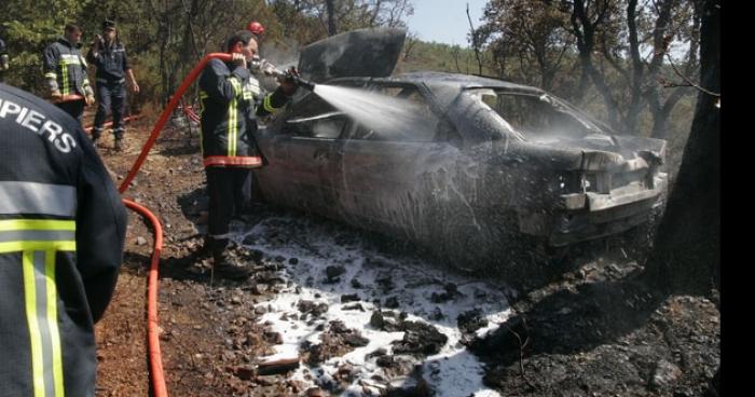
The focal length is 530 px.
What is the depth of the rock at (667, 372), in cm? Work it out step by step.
Edge pixels: (651, 374), (681, 374)
True span ≈ 16.4 cm
Apparent span = 681 − 651 = 30 px
Distance from the camera = focal length × true span / apparent span = 530 × 16.4 / 30 = 289.7 cm
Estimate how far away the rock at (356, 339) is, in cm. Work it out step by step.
Edge pixels: (343, 336), (368, 342)
True span ≈ 16.8 cm
Apparent span = √((368 − 343)² + (342 − 336)²) = 26 px
Distance from the camera = focal length × true span / apparent span = 530 × 16.8 / 26 = 342.5 cm
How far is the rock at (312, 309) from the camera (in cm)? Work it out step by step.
Edge pixels: (297, 305), (327, 311)
True span ≈ 22.4 cm
Apparent span = √((327 − 297)² + (311 − 305)²) = 31 px
Distance from the camera = focal length × true span / apparent span = 530 × 22.4 / 31 = 383.0 cm
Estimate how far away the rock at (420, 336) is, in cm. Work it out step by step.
Edge pixels: (393, 341), (443, 346)
True span ≈ 32.0 cm
Apparent span = √((443 − 393)² + (346 − 341)²) = 50 px
Distance from the camera = focal length × true span / apparent span = 530 × 32.0 / 50 = 339.2 cm
